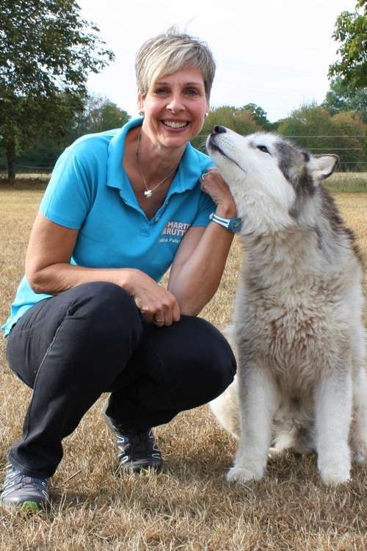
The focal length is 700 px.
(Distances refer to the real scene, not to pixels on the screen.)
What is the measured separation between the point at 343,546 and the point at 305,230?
1.25 m

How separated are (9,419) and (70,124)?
2838cm

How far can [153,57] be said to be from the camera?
8.60 feet

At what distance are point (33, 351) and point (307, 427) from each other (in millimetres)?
1239

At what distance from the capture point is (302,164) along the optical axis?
9.55 ft

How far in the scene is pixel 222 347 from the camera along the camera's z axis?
8.60 feet

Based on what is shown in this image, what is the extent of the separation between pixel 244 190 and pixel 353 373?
90cm

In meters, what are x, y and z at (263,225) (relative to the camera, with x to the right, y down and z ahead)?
(0.32, -0.20, 2.84)

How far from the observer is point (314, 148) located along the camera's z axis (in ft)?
99.6

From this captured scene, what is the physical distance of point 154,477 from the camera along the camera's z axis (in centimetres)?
262

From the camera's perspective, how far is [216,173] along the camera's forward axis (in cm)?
285

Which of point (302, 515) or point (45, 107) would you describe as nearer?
point (302, 515)

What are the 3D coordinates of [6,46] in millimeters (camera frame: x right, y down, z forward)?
(-6817, -8793, 26938)

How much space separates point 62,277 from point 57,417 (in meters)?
0.51

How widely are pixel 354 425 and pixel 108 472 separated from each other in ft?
3.49

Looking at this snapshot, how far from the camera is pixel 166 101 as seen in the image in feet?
8.59

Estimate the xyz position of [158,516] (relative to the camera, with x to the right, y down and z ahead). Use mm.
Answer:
(-79, 777, 2258)

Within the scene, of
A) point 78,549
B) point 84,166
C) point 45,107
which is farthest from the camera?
point 45,107

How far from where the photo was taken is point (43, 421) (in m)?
2.34

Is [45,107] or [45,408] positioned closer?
[45,408]

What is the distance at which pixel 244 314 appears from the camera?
290cm

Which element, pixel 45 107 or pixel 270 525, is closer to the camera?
pixel 270 525

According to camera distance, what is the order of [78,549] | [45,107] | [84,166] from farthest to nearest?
[45,107]
[84,166]
[78,549]
